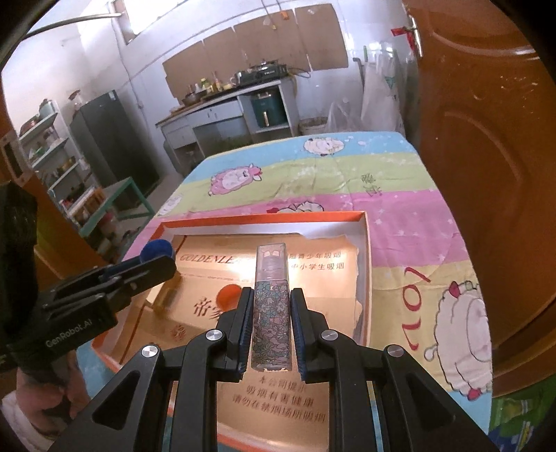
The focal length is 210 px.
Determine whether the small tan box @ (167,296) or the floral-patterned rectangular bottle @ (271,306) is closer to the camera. floral-patterned rectangular bottle
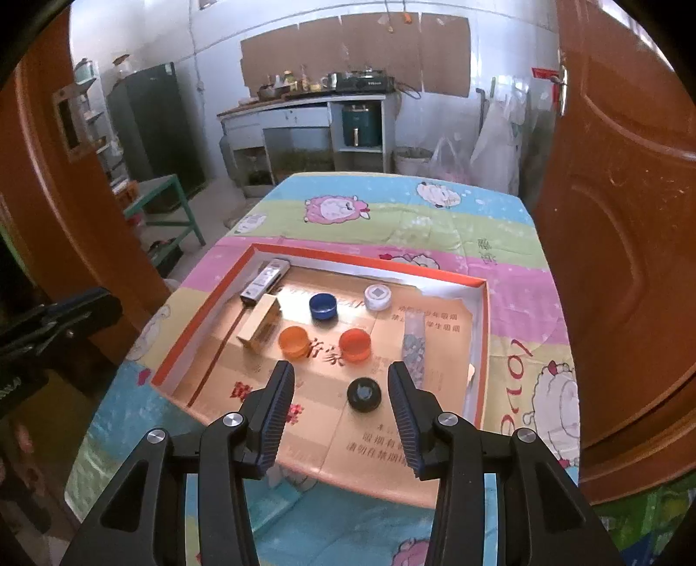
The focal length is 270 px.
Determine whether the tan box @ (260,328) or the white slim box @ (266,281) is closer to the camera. tan box
